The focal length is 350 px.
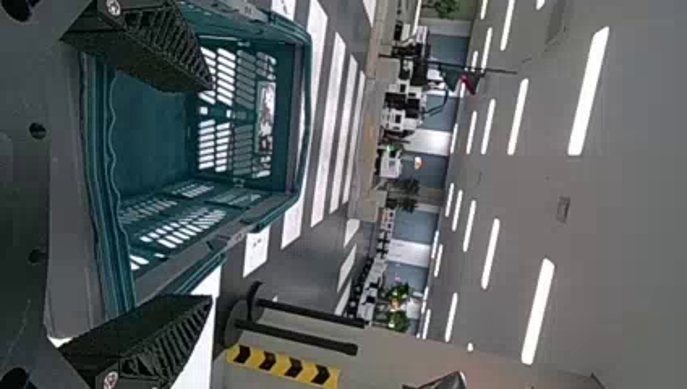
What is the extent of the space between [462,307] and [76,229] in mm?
8410

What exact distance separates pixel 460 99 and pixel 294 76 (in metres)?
13.08

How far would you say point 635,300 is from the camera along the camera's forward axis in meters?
2.40

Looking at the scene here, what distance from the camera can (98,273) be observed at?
169mm

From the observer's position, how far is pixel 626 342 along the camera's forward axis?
2425 mm

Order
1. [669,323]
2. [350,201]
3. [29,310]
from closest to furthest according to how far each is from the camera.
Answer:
[29,310], [669,323], [350,201]

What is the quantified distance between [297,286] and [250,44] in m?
3.84

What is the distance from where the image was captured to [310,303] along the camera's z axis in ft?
15.78

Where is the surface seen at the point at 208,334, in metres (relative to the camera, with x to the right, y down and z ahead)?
(-0.236, 0.248, 0.610)

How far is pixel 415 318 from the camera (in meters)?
12.64

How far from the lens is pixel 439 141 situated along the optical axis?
12.85 meters

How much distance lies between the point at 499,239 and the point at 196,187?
617.4cm

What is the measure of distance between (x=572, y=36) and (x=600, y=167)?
205.2 cm

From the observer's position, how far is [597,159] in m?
3.19

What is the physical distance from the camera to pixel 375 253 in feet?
44.28

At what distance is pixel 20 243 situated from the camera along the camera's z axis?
115 millimetres

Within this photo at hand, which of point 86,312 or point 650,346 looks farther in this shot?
point 650,346

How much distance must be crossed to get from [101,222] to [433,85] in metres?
12.13

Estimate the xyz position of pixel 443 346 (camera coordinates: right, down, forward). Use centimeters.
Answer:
(82.1, 126.7, 288.7)

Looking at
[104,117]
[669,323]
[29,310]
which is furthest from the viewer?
[669,323]

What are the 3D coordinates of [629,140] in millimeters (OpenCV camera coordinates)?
(2274, -419, 2769)

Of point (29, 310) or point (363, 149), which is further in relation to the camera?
point (363, 149)

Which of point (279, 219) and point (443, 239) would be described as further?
point (443, 239)
